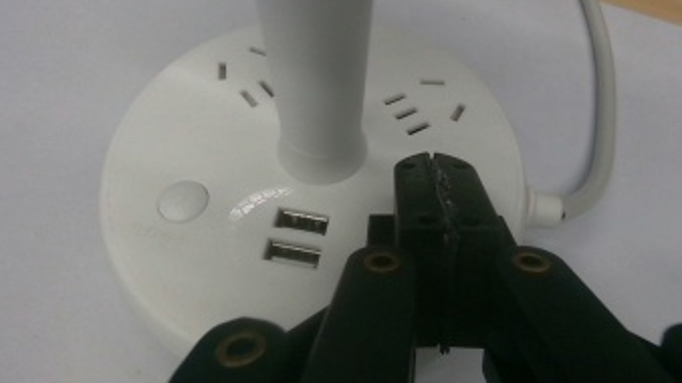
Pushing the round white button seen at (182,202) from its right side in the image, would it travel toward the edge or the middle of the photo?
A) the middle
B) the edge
B
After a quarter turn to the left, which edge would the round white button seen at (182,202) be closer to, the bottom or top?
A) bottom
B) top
A
